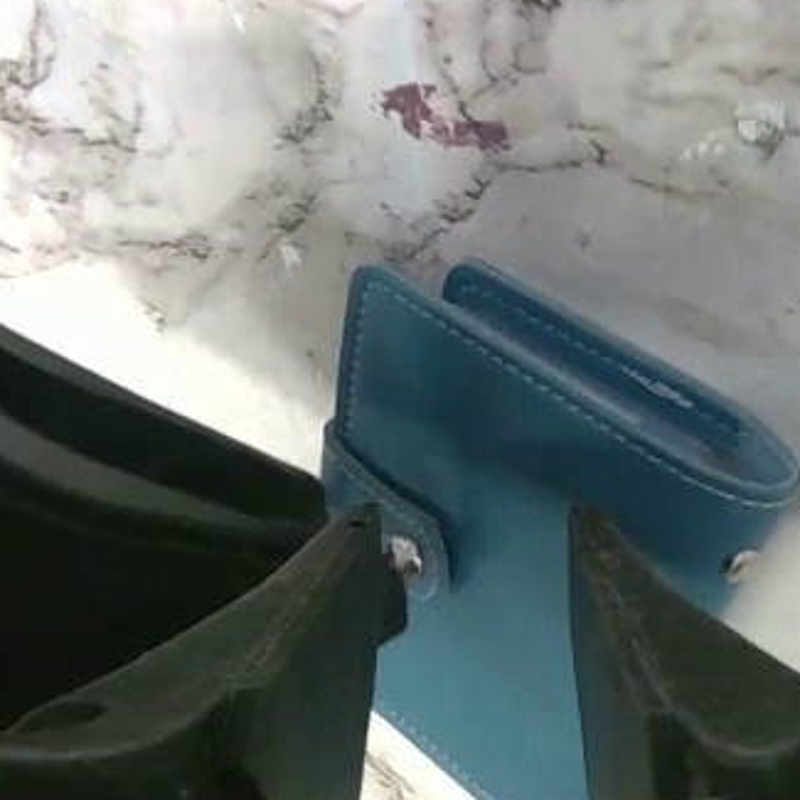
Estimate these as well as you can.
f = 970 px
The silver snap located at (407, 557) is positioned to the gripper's left.
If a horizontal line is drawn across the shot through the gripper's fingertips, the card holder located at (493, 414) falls above it.
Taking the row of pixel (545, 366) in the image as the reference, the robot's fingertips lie below it.
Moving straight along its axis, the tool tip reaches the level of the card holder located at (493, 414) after 2 centimetres.
